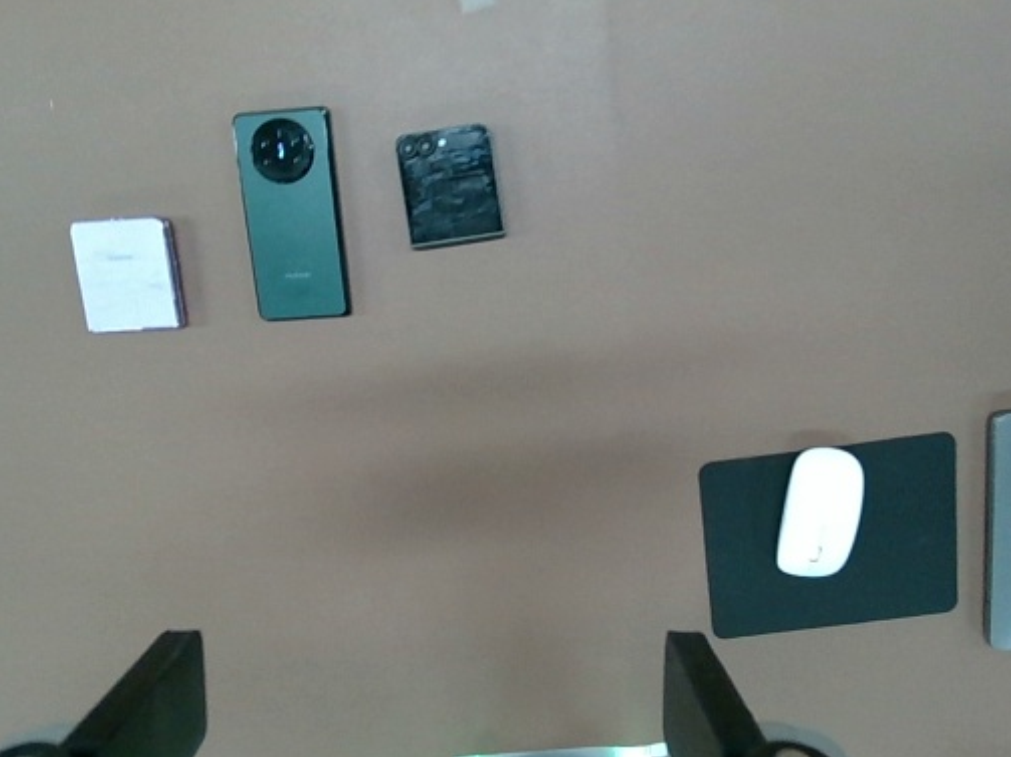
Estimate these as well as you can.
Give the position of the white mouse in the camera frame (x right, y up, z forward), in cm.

(27.0, -10.8, 61.5)

